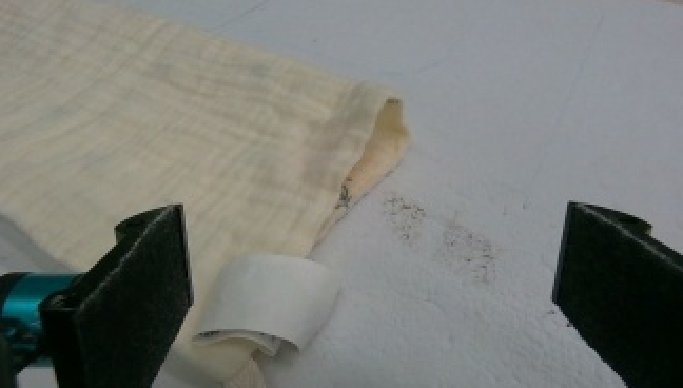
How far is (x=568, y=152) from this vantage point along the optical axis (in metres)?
0.216

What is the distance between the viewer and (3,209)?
17.0 centimetres

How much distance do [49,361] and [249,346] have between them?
0.249 feet

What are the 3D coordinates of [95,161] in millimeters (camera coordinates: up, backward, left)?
(14, -198, 108)

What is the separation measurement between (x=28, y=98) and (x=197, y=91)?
0.090 meters

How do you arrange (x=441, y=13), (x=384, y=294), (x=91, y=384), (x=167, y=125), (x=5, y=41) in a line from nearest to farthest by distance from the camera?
(x=91, y=384)
(x=384, y=294)
(x=167, y=125)
(x=5, y=41)
(x=441, y=13)

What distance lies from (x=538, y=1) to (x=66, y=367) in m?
0.362

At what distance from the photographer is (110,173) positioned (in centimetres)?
19.3

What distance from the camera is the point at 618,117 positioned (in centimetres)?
23.7

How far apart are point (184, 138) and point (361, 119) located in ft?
0.269

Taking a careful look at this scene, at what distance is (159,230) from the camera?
0.088 meters

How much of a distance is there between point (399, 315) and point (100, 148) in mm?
151

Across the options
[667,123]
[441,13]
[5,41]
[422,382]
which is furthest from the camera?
[441,13]

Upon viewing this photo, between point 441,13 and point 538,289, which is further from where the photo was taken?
point 441,13

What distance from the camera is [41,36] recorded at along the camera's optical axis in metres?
0.255

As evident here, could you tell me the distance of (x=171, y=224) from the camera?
93 millimetres

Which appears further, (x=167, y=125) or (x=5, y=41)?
(x=5, y=41)

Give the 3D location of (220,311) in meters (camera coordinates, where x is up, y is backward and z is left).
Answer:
(-0.035, -0.136, 0.037)

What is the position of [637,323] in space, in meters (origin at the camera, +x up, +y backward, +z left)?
(-0.021, -0.076, -0.049)

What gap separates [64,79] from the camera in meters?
0.236

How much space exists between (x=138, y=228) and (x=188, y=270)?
0.068ft

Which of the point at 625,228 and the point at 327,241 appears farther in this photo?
the point at 327,241

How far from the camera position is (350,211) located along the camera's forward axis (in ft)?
0.609
